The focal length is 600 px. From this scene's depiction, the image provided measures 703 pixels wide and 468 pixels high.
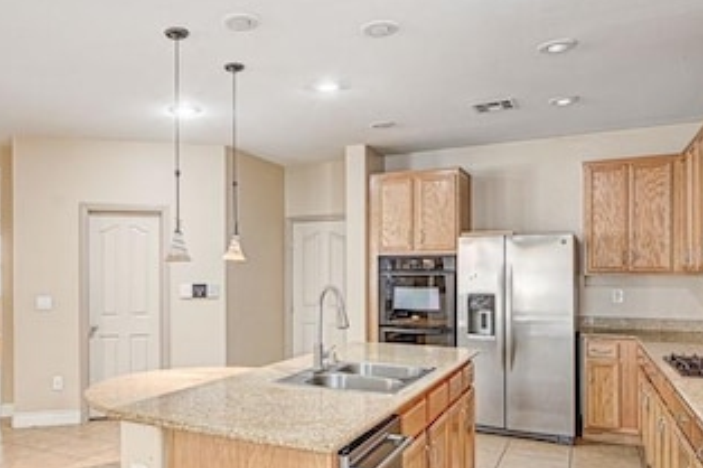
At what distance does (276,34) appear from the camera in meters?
3.21

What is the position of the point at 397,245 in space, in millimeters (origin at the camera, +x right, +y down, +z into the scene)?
(371, 121, 5759)

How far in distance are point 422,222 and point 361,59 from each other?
7.53ft

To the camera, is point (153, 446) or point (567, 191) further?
point (567, 191)

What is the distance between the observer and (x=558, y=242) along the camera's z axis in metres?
5.23

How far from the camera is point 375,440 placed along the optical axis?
209cm

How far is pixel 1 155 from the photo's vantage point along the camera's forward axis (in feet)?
17.5

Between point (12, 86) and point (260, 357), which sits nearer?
point (12, 86)

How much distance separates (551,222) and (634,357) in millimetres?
1385

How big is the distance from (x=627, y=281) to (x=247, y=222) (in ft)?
11.4

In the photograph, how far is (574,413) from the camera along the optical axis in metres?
5.17

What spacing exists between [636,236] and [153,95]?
4014mm

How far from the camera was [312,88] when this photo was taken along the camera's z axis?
13.7 ft

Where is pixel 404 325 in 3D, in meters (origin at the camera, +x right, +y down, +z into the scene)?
(0.43, 0.85, 5.59)

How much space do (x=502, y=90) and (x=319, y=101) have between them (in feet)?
4.08

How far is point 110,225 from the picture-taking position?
5.36m

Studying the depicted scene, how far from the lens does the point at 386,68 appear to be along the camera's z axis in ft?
12.7

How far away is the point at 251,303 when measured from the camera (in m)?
6.21

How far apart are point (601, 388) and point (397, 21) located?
354 centimetres

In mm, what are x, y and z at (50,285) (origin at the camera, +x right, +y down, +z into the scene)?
(-2750, 463, 5005)

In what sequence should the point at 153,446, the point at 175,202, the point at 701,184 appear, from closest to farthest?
1. the point at 153,446
2. the point at 701,184
3. the point at 175,202

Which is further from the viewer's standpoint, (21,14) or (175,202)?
(175,202)

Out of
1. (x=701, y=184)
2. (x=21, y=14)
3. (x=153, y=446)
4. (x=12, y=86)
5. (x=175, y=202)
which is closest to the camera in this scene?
(x=153, y=446)
